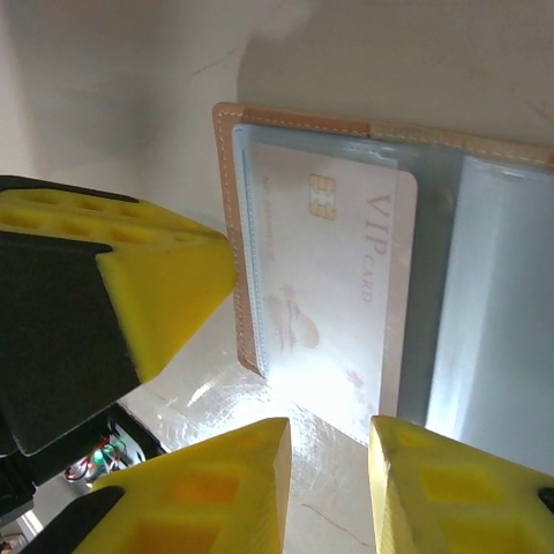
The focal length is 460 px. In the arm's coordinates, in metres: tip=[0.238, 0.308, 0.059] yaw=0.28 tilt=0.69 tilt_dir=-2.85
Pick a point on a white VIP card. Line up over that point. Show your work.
White VIP card: pixel (332, 236)
Going straight down, the gripper lands at: (422, 353)
Offset right in the picture ≈ -0.031 m
Offset up in the picture ≈ 0.025 m
Picture right, in the arm's axes = (cos(yaw), sin(yaw)) = (cos(0.28), sin(0.28)) = (0.961, 0.276)
Picture up, in the arm's axes = (-sin(yaw), cos(yaw)) = (-0.276, 0.961)
Move = offset right * picture right + offset up * picture up = -0.031 * (0.961, 0.276) + 0.025 * (-0.276, 0.961) = (-0.037, 0.015) m
New position = tip + move = (0.238, 0.308) + (-0.037, 0.015) = (0.201, 0.323) m
Distance to move = sqrt((-0.037)^2 + 0.015^2) = 0.040 m
Lined up already (within 0.02 m)? 0.040 >= 0.02, so no
